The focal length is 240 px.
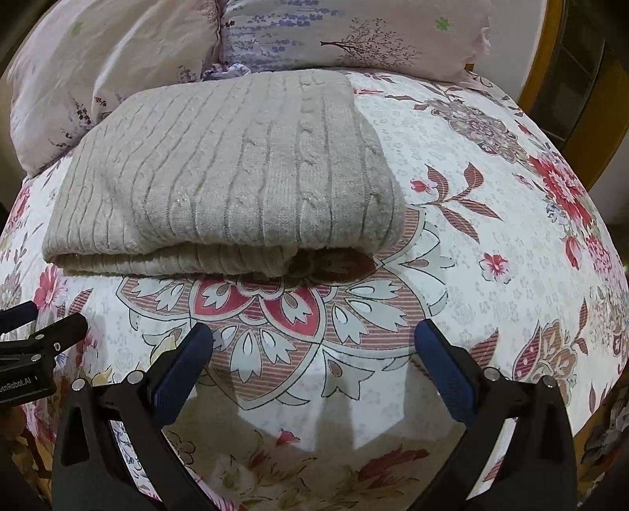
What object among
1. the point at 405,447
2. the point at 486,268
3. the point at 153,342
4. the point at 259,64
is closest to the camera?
the point at 405,447

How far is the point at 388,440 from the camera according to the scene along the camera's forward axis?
0.288 ft

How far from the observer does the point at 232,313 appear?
119 millimetres

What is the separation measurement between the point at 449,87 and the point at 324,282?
381mm

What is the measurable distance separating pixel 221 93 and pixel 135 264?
0.14m

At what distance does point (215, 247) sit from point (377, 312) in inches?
3.48

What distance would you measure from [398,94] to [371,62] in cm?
8.6

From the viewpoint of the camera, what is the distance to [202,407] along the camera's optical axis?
9.4 centimetres

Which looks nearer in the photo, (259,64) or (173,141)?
(173,141)

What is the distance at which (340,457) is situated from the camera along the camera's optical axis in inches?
3.33

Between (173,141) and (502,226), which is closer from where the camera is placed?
(173,141)

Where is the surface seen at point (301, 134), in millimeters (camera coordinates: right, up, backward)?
(-7, 64, -114)

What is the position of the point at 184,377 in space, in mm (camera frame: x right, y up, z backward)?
(-51, -46, -77)

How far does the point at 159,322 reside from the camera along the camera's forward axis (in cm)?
11.3

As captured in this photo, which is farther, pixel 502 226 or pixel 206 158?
pixel 502 226

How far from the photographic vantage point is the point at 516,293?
11.9 cm

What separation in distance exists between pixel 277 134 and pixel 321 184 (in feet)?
0.14

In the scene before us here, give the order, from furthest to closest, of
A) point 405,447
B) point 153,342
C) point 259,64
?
1. point 259,64
2. point 153,342
3. point 405,447

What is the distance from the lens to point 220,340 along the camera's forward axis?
11.1 cm

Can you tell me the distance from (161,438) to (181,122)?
0.17 m

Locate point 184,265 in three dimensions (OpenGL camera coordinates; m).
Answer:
(-0.070, -0.004, -0.117)

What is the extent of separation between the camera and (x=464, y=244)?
0.14m

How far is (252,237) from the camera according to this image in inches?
3.92
